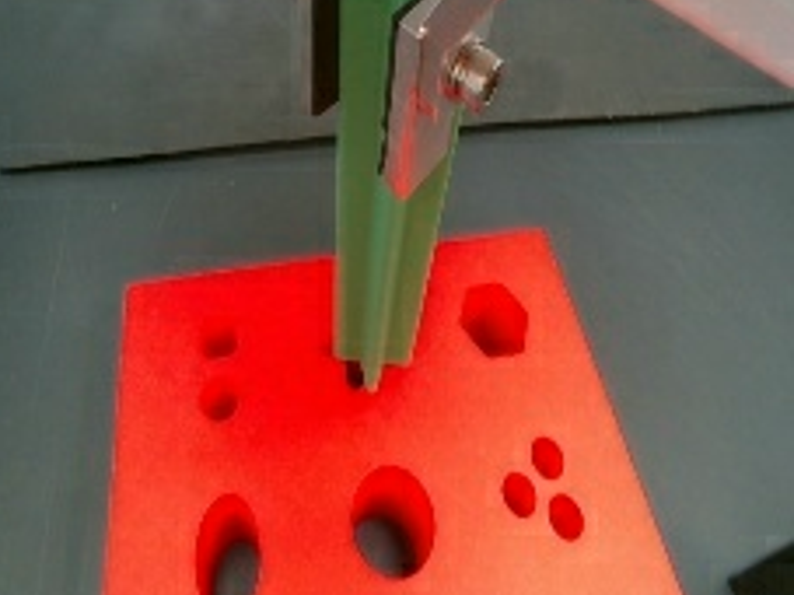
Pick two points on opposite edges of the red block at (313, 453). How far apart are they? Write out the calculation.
Actual size ≈ 23.1 cm
Endpoints: (117, 453), (627, 453)
Size in pixels = 627 - 117 = 510 px
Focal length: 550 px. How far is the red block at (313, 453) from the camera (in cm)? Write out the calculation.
Distance from the camera = focal length × actual size / size in pixels = 550 × 23.1 / 510 = 24.9 cm
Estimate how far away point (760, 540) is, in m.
0.28
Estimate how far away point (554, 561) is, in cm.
22.7
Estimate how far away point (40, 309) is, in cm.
33.2
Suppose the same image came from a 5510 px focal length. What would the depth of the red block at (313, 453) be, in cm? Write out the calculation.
Distance from the camera = focal length × actual size / size in pixels = 5510 × 23.1 / 510 = 249.6 cm
